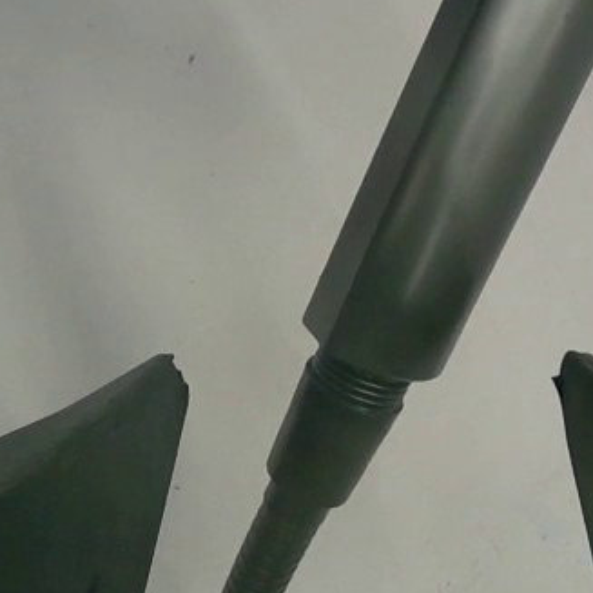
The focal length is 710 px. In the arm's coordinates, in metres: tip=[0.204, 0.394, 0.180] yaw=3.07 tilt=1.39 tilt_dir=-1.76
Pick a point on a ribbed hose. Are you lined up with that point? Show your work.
Ribbed hose: at (287, 524)
Where the gripper would land if lowered vertically: (372, 368)
Error right in the image: about -0.005 m
Error up in the image: about -0.028 m
Image right, in the arm's axes = (cos(yaw), sin(yaw)) = (cos(3.07), sin(3.07)) = (-0.997, 0.072)
Image up, in the arm's axes = (-sin(yaw), cos(yaw)) = (-0.072, -0.997)
Move = error right * image right + error up * image up = -0.005 * (-0.997, 0.072) + (-0.028) * (-0.072, -0.997) = (0.007, 0.028) m
Target = tip + move = (0.204, 0.394) + (0.007, 0.028) = (0.211, 0.422) m
Distance to move = sqrt(0.007^2 + 0.028^2) = 0.029 m
Lined up (within 0.02 m)? 0.029 >= 0.02, so no
